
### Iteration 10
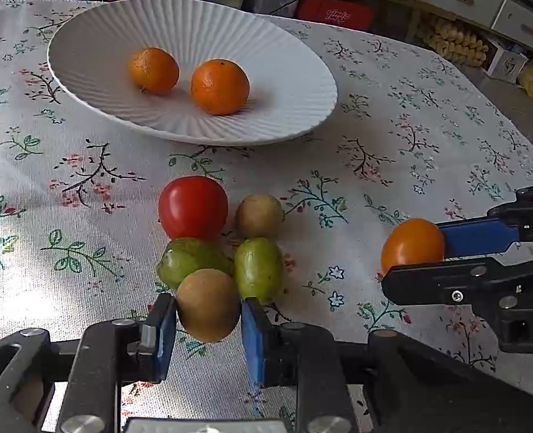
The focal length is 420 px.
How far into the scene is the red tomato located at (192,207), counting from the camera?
around 21 centimeters
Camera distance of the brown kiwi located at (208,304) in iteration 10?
around 14 centimeters
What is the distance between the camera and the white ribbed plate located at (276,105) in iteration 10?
around 29 centimeters

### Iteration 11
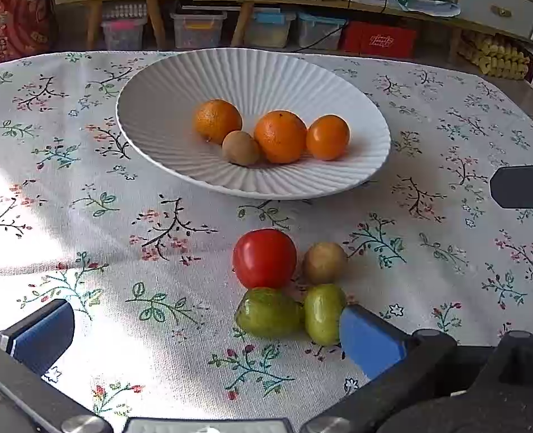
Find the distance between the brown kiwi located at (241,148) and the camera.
around 30 centimeters
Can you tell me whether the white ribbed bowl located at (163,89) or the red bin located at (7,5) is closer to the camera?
the white ribbed bowl
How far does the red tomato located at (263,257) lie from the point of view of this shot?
around 23 centimeters

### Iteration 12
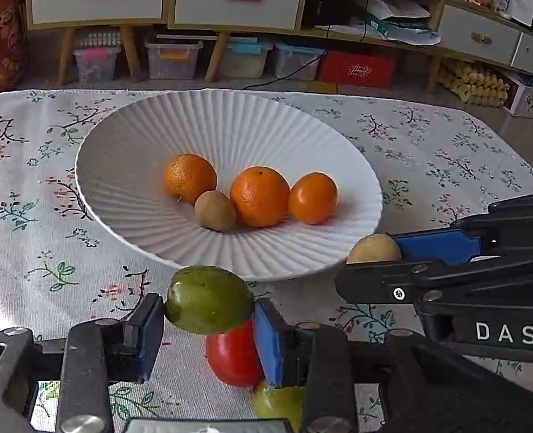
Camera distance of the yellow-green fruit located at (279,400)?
around 18 centimeters
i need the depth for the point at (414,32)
around 126 centimeters
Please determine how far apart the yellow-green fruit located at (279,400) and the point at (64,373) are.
around 13 centimeters
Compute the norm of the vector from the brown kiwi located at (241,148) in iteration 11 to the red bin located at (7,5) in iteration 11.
around 107 centimeters
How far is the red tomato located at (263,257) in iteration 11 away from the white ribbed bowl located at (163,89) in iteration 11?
around 19 centimeters
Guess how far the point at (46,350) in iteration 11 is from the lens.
around 11 centimeters
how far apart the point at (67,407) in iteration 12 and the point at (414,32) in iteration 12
around 147 centimeters
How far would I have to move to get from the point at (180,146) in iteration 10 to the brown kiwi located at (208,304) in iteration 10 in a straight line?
around 15 centimeters
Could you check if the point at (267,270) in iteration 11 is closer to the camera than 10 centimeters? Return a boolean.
false
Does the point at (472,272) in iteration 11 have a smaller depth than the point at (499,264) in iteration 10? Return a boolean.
false
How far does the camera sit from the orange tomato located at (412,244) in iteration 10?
around 18 centimeters
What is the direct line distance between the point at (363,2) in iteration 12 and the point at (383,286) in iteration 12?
around 137 centimeters
